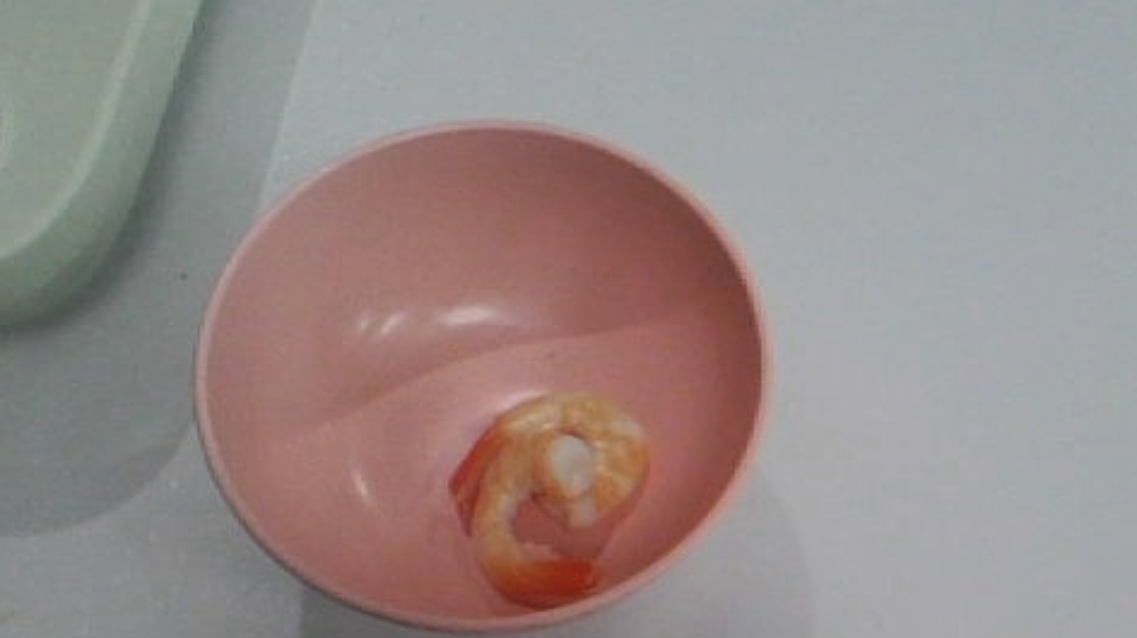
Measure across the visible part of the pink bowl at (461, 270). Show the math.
Real size ~ 13.4 cm
Edges: (196, 376), (764, 376)
Apparent size = 764 - 196 = 568 px
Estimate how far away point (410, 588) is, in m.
0.30
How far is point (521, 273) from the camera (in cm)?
33.3
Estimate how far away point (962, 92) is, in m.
0.39
